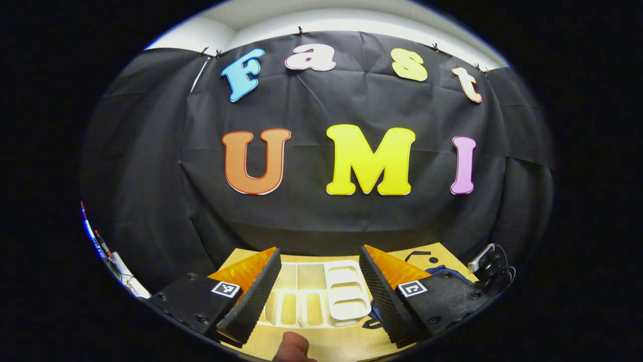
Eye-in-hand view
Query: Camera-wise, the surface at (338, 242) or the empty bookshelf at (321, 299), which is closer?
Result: The empty bookshelf at (321, 299)
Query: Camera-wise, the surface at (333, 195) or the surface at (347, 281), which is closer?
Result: The surface at (347, 281)
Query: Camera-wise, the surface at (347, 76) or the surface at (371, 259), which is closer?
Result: The surface at (371, 259)
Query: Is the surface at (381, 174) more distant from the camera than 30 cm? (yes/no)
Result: Yes
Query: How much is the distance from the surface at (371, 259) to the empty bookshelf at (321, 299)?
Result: 47.2 cm
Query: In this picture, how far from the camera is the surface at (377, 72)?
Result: 51.4 cm
